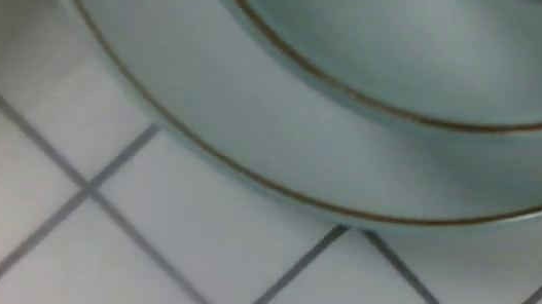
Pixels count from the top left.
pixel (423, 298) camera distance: 227 millimetres.
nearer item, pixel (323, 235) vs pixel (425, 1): Pixel (425, 1).
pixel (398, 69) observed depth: 169 millimetres.
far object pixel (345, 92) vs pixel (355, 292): Pixel (355, 292).
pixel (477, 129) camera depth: 165 millimetres.
